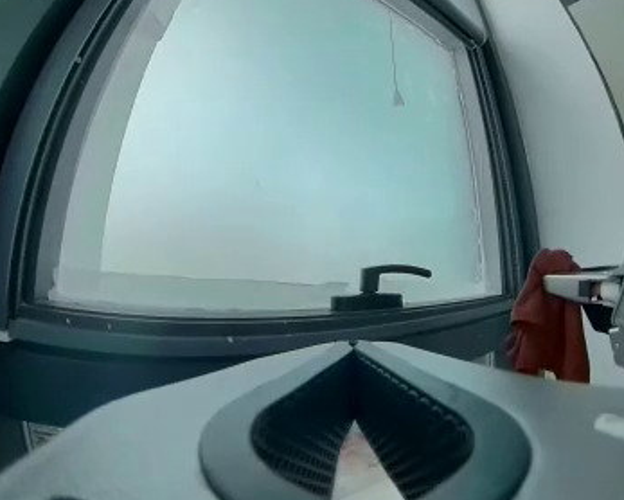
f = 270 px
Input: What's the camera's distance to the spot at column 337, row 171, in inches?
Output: Close to 16.2 inches.
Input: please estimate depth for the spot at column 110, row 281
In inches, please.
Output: About 10.6 inches from the camera.
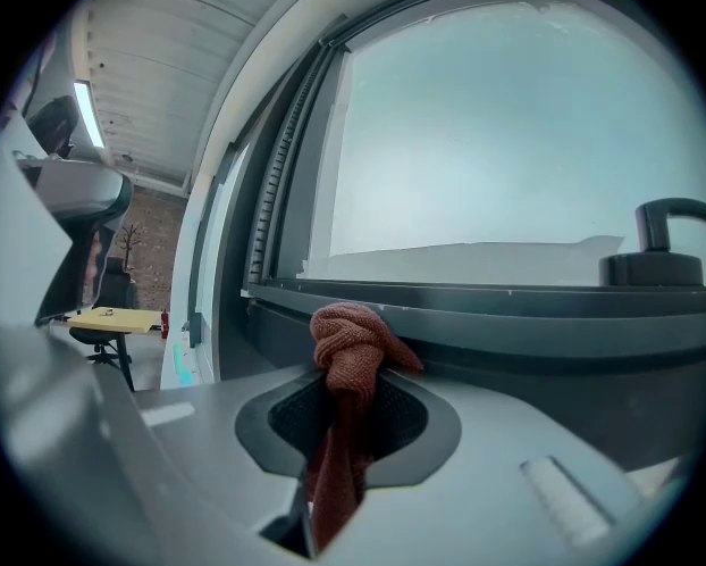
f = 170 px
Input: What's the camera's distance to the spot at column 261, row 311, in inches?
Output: Close to 8.2 inches.
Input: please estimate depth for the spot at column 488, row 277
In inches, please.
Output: About 4.7 inches from the camera.
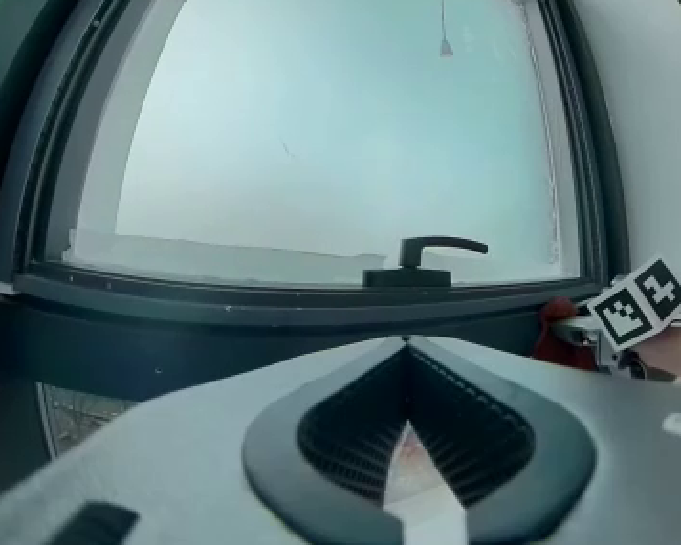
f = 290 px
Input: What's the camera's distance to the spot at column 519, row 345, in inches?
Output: Close to 14.5 inches.
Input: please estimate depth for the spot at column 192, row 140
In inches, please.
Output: About 11.7 inches from the camera.
